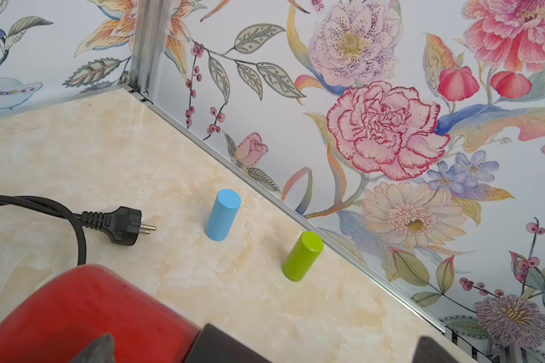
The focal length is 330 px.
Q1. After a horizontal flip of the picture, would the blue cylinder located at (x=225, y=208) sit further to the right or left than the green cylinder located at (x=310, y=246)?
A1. Right.

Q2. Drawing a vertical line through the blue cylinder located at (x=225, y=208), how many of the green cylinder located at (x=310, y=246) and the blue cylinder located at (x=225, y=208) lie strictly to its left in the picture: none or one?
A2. None.

